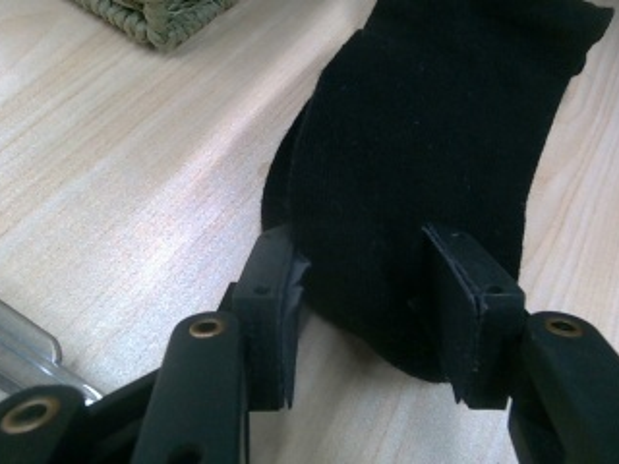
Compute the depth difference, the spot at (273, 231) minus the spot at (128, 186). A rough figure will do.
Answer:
roughly -2 cm
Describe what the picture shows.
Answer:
A black gripper is positioned around a black fabric item that looks like a sock, on a light wood-grain surface with part of a woven item and a clear plastic object at the edges.
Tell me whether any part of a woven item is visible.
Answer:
Yes, part of a woven item is visible at the top left.
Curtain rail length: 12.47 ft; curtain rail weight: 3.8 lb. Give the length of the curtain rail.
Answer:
The curtain rail is 12.47 ft long.
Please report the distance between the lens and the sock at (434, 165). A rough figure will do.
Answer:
roughly 11 cm
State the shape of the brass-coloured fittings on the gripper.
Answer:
The brass-coloured fittings are round.
